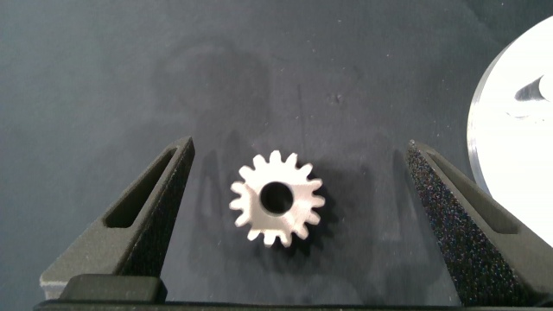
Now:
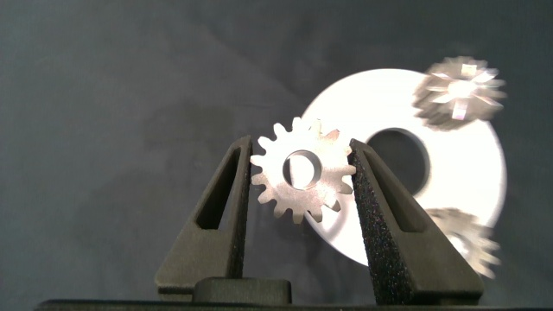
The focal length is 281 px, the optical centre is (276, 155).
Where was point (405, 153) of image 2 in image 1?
out of view
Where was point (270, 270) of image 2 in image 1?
[415, 250]
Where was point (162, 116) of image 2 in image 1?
[295, 29]
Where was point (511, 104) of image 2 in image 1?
out of view
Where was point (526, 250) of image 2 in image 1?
out of view
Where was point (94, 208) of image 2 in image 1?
[196, 133]
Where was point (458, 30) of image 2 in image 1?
out of view
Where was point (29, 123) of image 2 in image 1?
[125, 15]
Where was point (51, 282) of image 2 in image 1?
hidden
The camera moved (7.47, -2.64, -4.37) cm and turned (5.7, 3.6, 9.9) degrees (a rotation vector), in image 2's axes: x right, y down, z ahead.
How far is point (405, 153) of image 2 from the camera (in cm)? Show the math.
Match in image 1: out of view, so can't triangulate
Estimated depth ≈ 19.8 cm
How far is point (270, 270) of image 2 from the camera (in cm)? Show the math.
Match in image 1: (415, 250)
Lens distortion: small
Corrected for the turn = (415, 250) rotated by (-5.7, -3.6, -9.9) degrees = (415, 254)
Disparity in x = 415 - 270 = 145 px
Pixels from centre = 415 - 276 = 139 px
Depth = (focal length * move right - pixels from centre * move ahead) / disparity = (281 * 7.47 - 139 * (-4.37)) / 145 = (2099.07 - (-607.43)) / 145 = 2706.5 / 145 = 18.7 cm
